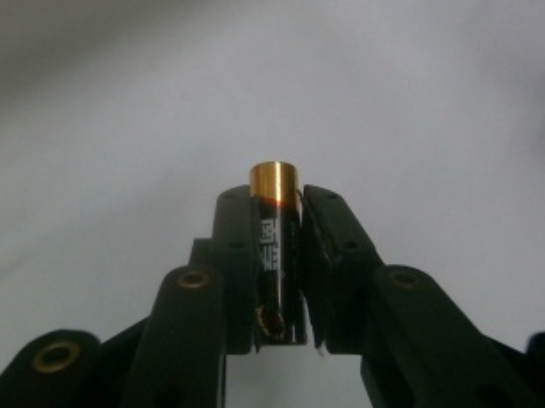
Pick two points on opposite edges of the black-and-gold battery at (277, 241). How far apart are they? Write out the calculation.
True size ≈ 4.5 cm
Opposite edges: (275, 162), (281, 342)
Size in the image = √((281 - 275)² + (342 - 162)²) = 180 px
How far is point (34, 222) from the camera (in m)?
0.130
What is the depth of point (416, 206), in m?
0.179
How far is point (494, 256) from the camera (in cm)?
18.0
